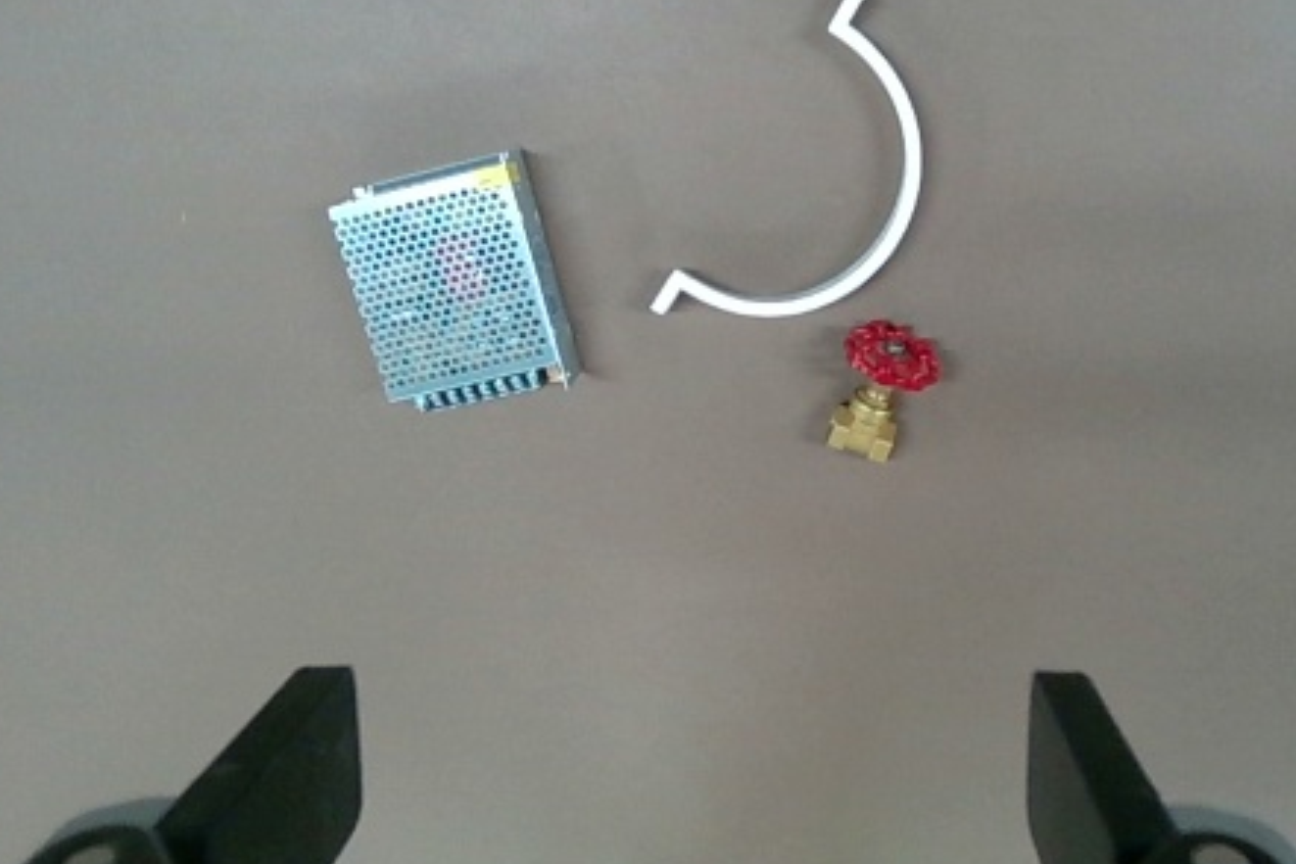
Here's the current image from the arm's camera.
Distance (the white curved clip at (680, 283), the perforated metal box at (445, 245)): 124 millimetres.
the perforated metal box at (445, 245) physical width: 103 millimetres.
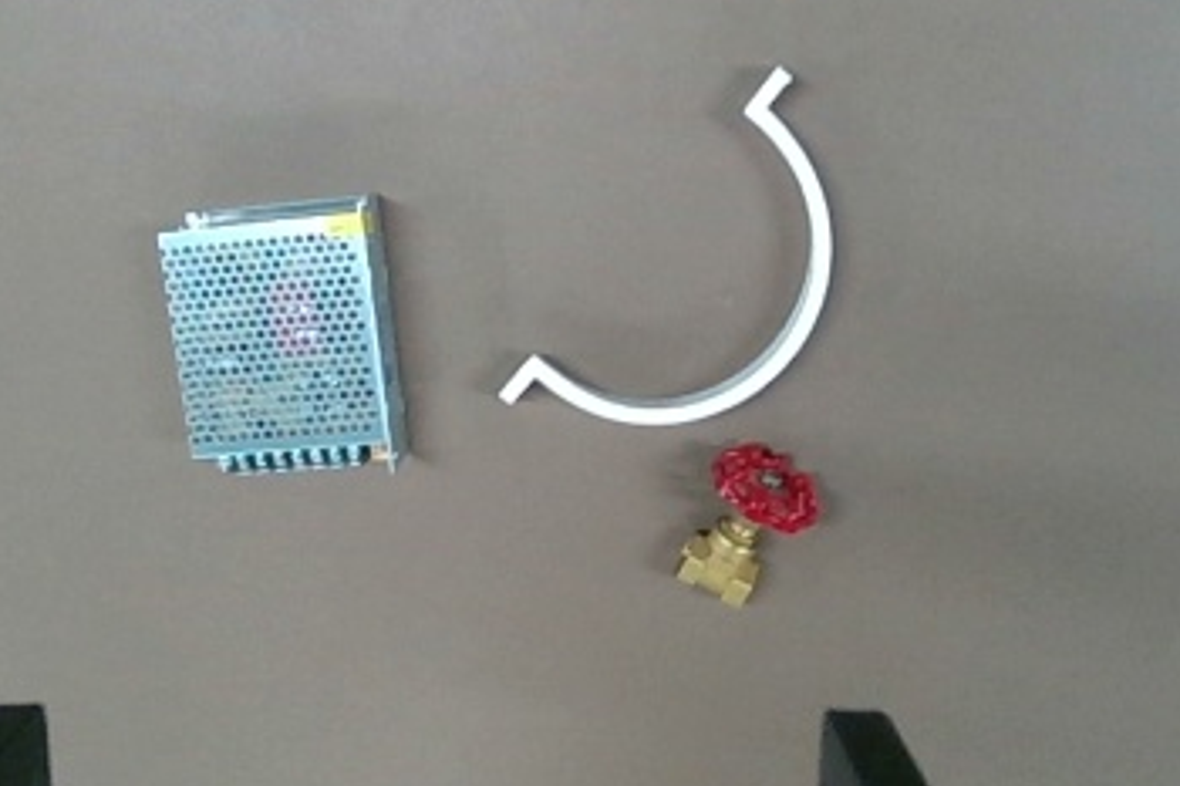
Distance (the white curved clip at (635, 409), the perforated metal box at (278, 288)): 175 millimetres.
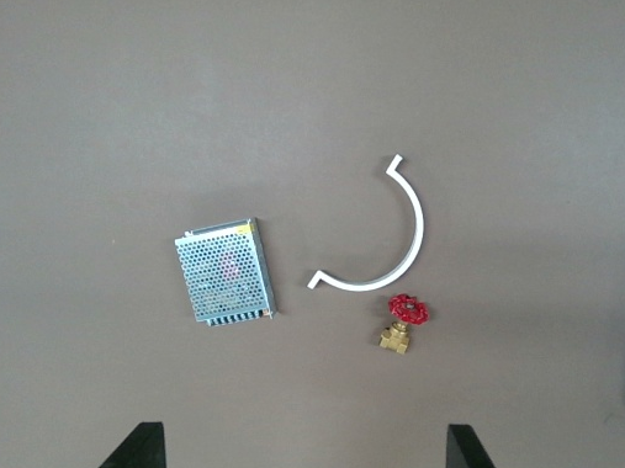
Distance (the white curved clip at (322, 276), the perforated metal box at (223, 261)): 125 millimetres.
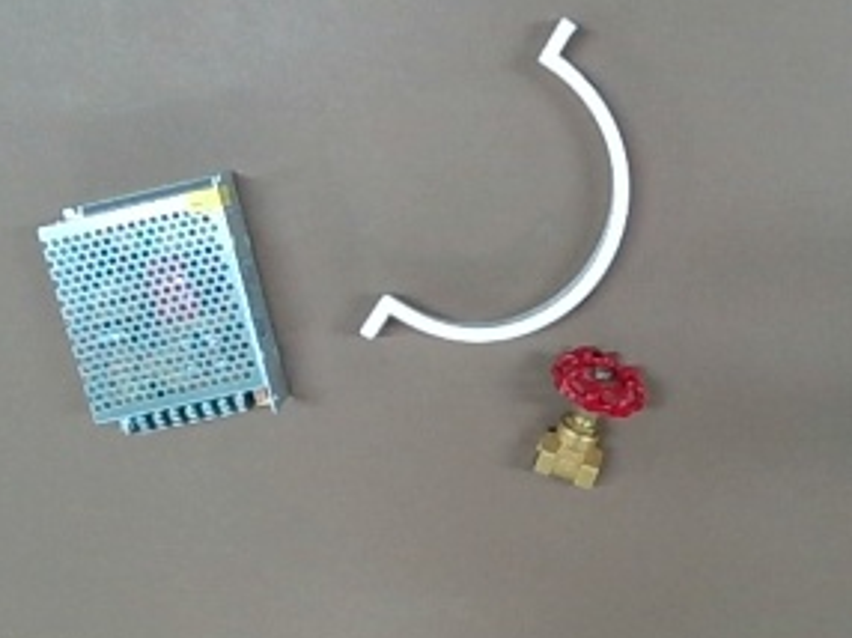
Distance (the perforated metal box at (153, 272), the white curved clip at (558, 305)): 213 millimetres.
